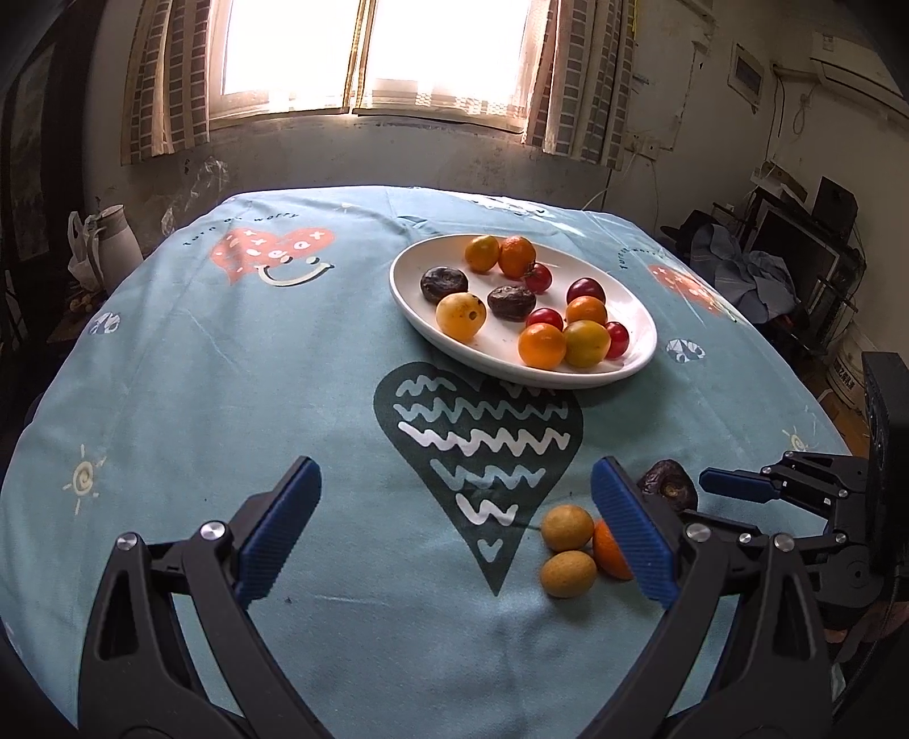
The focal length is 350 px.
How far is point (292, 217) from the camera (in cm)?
41.5
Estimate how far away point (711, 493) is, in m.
0.174
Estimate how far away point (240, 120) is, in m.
0.734
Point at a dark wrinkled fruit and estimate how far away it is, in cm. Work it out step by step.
Location: (440, 281)
Edge pixels: (421, 291), (463, 273)
Size in pixels = √((463 - 421)² + (291 - 273)²) = 46 px
True size ≈ 4.2 cm
Depth = focal length · true size / size in pixels = 350 · 4.2 / 46 = 32.0 cm
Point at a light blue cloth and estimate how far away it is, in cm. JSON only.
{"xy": [405, 622], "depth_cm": 12.6}
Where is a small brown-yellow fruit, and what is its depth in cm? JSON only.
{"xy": [566, 527], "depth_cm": 15.4}
